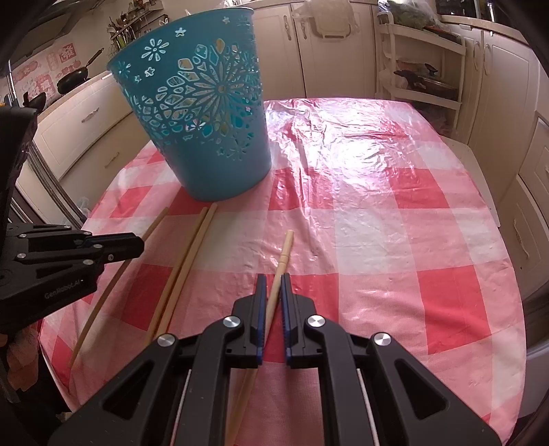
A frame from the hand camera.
Q: Give me the depth of the checked tablecloth at (342, 213). Measure in millimeters.
A: 157 mm
